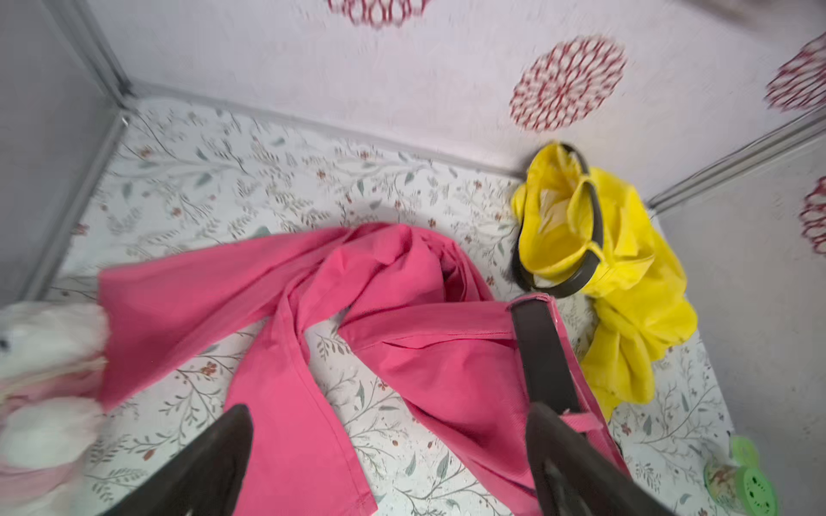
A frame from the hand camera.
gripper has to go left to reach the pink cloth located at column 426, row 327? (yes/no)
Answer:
No.
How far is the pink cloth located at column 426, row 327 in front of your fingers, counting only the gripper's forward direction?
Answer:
171 mm.
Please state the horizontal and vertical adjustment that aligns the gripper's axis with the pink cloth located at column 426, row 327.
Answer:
34 mm right, then 107 mm down.
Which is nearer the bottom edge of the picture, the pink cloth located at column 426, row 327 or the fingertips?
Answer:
The fingertips.
